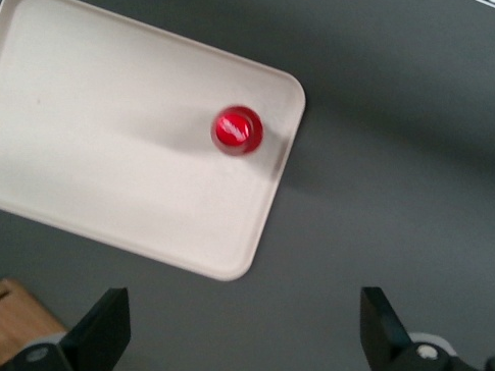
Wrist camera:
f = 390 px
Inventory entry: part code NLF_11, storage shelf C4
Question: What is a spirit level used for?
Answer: It is used to check whether a surface is perfectly horizontal or vertical.

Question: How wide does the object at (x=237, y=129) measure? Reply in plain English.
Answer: 51 millimeters, roughly.

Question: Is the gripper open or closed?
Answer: Open

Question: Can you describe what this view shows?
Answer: A pale tray lies on a dark grey surface, with a small shiny red object on it. Two black gripper fingers reach in from the bottom edge. Part of something wooden is visible in the lower left corner.

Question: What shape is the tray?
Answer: Rectangular with rounded corners

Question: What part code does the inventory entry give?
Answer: NLF_11

